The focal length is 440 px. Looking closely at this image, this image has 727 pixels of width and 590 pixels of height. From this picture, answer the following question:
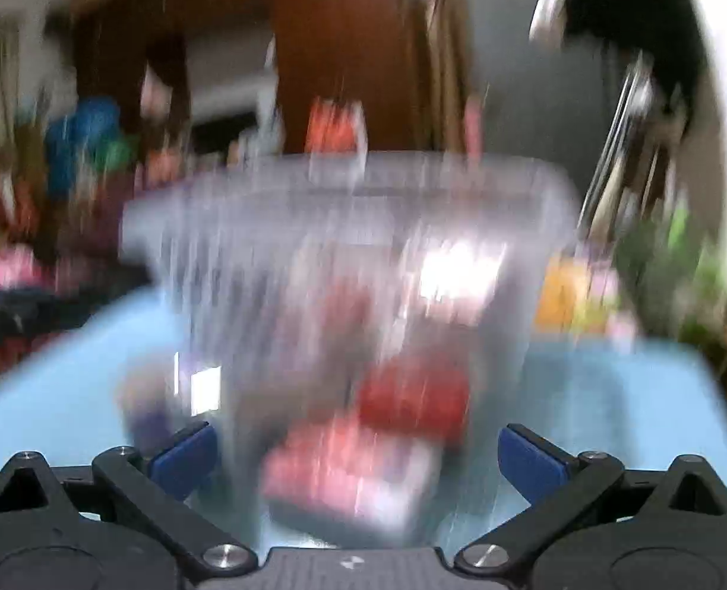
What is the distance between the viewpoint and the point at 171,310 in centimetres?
28.0

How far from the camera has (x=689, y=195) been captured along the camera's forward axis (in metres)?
1.02

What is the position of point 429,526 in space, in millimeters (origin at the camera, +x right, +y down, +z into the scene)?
(31, 106, 183)

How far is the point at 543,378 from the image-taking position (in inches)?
11.16

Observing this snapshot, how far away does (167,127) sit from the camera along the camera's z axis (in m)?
2.97

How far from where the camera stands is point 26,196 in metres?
2.77

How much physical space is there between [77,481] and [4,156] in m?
4.00

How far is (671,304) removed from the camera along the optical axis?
0.76m

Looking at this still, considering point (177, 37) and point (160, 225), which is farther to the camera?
point (177, 37)

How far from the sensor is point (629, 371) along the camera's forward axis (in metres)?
0.28

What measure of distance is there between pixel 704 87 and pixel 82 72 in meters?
3.96

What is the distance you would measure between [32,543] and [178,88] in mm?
3659

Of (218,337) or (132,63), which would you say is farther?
(132,63)

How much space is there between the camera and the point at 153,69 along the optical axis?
273.2cm

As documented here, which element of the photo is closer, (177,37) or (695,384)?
(695,384)

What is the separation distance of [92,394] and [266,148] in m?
2.54

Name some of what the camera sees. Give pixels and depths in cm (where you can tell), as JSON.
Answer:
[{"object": "light blue table", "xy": [602, 400], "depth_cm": 25.4}, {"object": "clear plastic basket", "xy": [353, 210]}]

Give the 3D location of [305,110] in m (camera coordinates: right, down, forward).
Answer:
(-0.328, -1.066, 2.377)
